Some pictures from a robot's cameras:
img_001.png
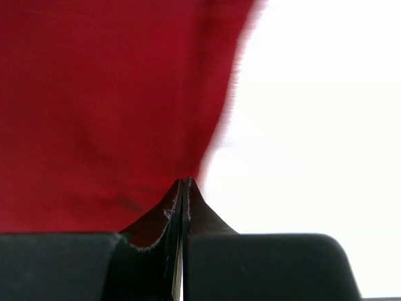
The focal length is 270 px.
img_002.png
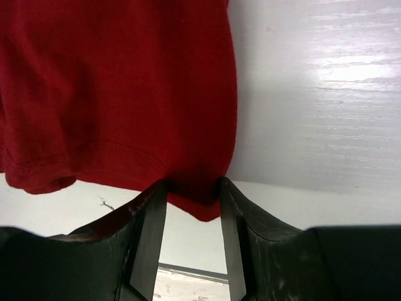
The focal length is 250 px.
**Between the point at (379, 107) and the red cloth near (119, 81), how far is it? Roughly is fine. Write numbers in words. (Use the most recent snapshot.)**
Five inches

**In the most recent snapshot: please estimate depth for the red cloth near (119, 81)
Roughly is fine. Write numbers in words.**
Five inches

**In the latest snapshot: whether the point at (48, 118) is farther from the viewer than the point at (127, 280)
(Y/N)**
Y

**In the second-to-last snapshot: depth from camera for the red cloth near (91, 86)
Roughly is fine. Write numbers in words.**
Five inches

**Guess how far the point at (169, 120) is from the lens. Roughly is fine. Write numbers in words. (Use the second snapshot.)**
Five inches

